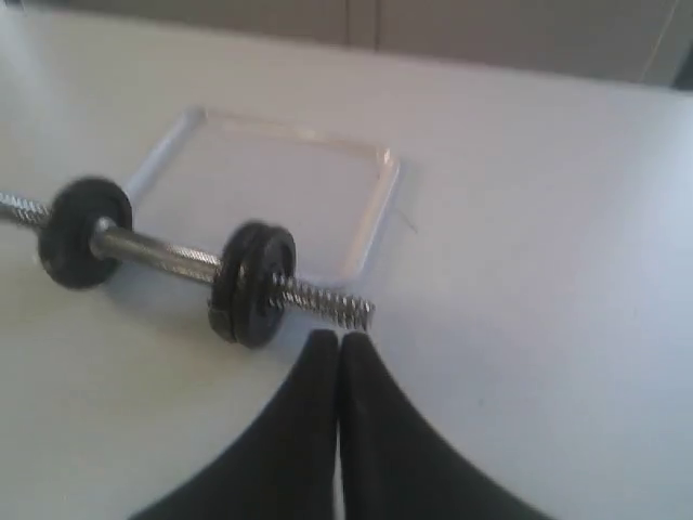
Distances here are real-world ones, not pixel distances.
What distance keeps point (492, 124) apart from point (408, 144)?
0.361 ft

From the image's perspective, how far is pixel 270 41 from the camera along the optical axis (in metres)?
0.863

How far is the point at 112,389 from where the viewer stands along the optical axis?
45.1 cm

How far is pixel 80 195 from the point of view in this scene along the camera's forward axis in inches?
18.54

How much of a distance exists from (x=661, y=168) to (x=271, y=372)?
18.57 inches

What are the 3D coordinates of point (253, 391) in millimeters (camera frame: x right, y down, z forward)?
(-75, 129, 440)

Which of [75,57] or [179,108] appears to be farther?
[75,57]

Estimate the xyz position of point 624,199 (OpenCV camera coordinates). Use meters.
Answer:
(0.292, -0.036, 0.563)

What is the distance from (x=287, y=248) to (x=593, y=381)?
0.267 metres

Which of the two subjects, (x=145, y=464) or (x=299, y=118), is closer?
(x=145, y=464)

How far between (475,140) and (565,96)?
0.497 ft

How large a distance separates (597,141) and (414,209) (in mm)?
242

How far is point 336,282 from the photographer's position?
1.669ft

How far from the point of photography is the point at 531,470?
0.384 meters

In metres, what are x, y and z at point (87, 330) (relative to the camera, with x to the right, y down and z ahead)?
(-0.236, 0.088, 0.493)

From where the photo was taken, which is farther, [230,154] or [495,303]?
[230,154]

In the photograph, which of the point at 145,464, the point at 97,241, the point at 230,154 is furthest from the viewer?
the point at 230,154

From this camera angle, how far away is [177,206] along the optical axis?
23.64 inches

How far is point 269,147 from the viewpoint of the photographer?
661 millimetres

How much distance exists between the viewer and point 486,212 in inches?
22.14

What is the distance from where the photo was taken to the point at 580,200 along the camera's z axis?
1.856ft

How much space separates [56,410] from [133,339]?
79 millimetres

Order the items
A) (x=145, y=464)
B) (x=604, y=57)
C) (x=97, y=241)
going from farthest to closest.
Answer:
1. (x=604, y=57)
2. (x=97, y=241)
3. (x=145, y=464)
